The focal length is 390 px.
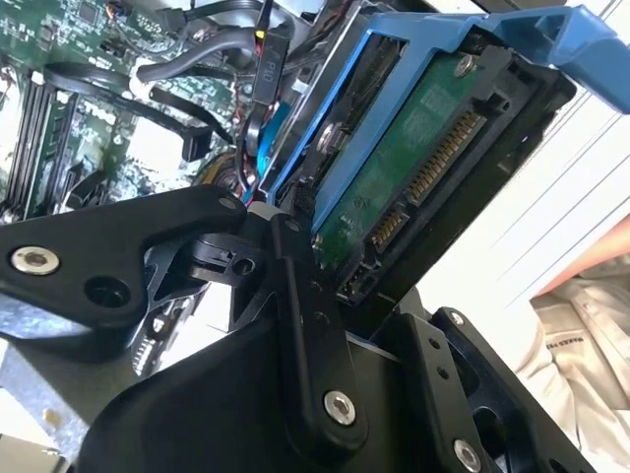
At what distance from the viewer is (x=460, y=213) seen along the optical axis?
0.094m

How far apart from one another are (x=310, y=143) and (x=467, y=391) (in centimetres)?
11.9

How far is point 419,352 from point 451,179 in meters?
0.041

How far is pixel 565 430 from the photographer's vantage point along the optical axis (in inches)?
19.40

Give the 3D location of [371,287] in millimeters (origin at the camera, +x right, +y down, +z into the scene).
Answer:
(16, 14, 108)

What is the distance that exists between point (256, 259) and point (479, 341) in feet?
0.219

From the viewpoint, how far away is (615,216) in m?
0.410

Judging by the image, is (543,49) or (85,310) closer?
(85,310)

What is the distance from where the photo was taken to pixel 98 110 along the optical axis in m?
0.332

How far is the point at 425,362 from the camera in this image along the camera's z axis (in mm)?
86

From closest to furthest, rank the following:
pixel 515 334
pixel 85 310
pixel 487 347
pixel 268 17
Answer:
1. pixel 85 310
2. pixel 487 347
3. pixel 268 17
4. pixel 515 334

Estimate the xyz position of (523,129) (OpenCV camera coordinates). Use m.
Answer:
(0.046, -0.023, 0.085)

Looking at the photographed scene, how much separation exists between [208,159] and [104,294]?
0.296 m

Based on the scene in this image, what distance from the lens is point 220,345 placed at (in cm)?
7.3

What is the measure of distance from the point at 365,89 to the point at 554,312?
1.868 ft

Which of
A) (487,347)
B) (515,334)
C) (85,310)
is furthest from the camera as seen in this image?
(515,334)

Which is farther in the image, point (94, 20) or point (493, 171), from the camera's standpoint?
point (94, 20)

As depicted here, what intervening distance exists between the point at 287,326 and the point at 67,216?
48 millimetres

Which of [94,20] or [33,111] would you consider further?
[33,111]

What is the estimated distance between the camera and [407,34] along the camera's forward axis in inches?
5.11

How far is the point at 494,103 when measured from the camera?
3.40 inches

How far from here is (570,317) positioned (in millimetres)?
575

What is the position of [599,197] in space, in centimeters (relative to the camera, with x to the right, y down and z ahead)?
(29.6, -3.9, 39.8)
